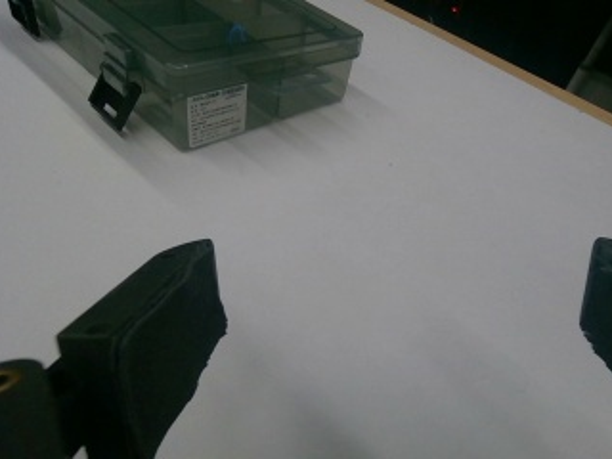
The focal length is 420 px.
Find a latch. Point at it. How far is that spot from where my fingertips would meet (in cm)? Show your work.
Where the fingertips would meet: at (395, 261), depth ≈ 11.2 cm
Latch: at (117, 90), depth ≈ 20.2 cm
Forward = object depth − fingertip depth = 20.2 − 11.2 = 9.0 cm
Right of the fingertips ≈ -12.8 cm
Down from the fingertips ≈ -7.7 cm
Straight-line distance = √(forward² + right² + down²) = √(9.0² + (-12.8)² + (-7.7)²) = 17.4 cm
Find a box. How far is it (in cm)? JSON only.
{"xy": [218, 65], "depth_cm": 19.3}
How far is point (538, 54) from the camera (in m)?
1.629
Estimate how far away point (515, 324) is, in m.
0.184
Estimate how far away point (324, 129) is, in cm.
25.9
